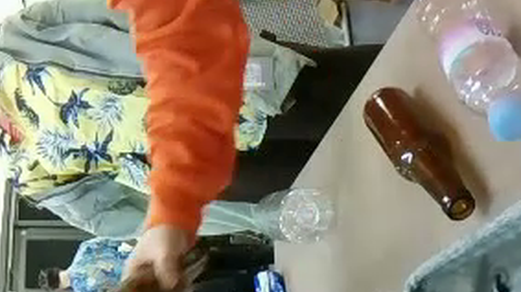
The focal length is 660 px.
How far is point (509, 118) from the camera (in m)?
0.439
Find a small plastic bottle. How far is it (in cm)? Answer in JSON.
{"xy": [479, 59], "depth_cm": 46.0}
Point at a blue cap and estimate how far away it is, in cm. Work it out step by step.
Pixel: (510, 111)
Opposite edges: (511, 94), (511, 140)
Apparent size = 140 - 94 = 46 px
Physical size ≈ 3.2 cm
Distance from the camera = focal length × physical size / apparent size = 660 × 3.2 / 46 = 45.9 cm
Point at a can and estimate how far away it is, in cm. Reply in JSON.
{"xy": [269, 285], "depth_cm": 122.1}
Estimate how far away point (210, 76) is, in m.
0.700
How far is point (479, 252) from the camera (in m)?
0.418
